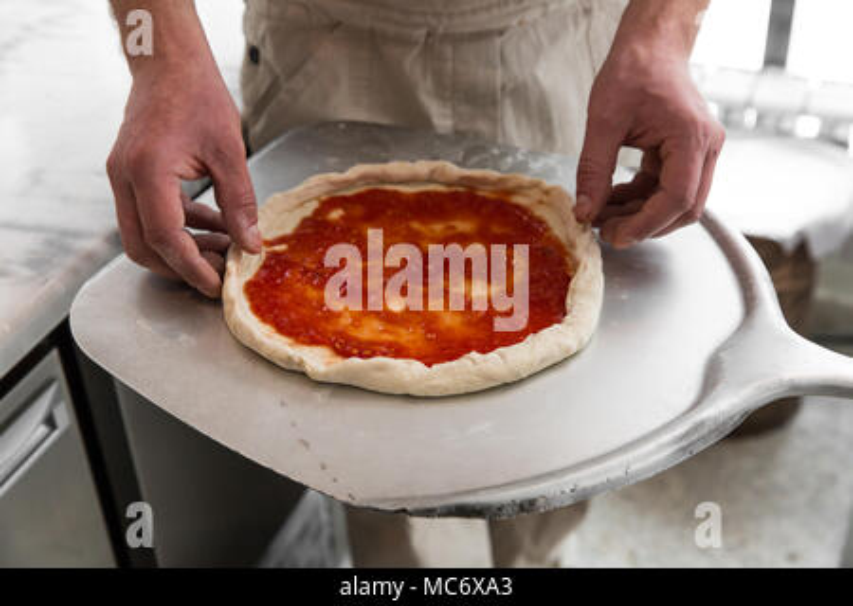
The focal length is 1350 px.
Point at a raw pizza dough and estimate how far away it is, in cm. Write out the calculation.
Location: (416, 370)
Edge pixels: (222, 290), (601, 283)
Apparent size = sqrt((601 - 222)^2 + (290 - 283)^2) = 379 px
True size ≈ 28.5 cm
Distance = focal length * true size / apparent size = 1350 * 28.5 / 379 = 101.5 cm
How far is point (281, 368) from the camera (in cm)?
100.5
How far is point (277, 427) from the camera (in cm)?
94.9
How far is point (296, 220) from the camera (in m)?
1.160
